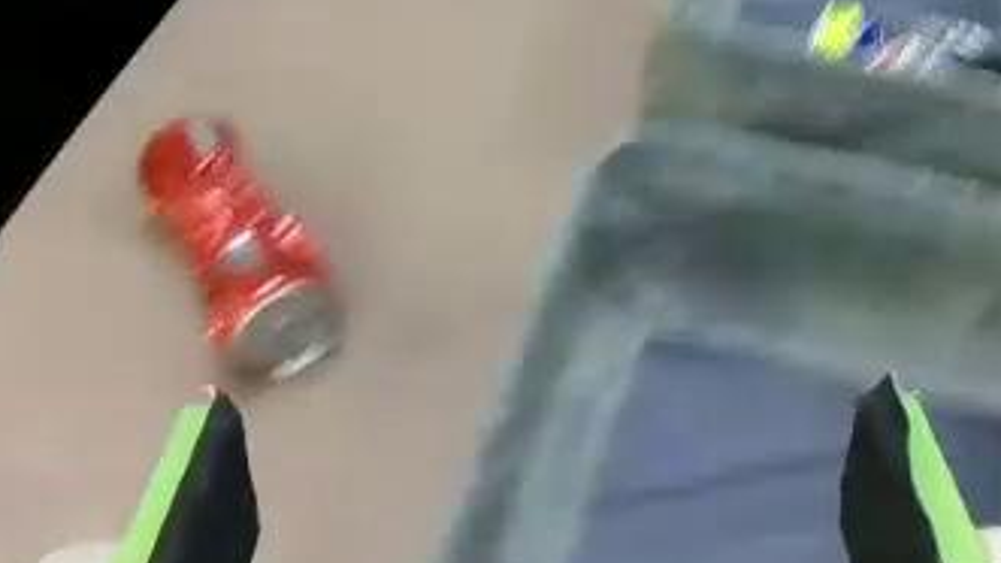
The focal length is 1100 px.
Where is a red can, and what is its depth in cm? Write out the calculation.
Pixel: (255, 261)
Edges: (191, 266), (299, 219)
Size in pixels = sqrt((299 - 191)**2 + (266 - 219)**2) = 118 px
Actual size ~ 5.1 cm
Depth = focal length * actual size / size in pixels = 1100 * 5.1 / 118 = 47.5 cm
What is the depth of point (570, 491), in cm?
39.6
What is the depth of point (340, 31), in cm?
60.6
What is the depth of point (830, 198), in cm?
40.3
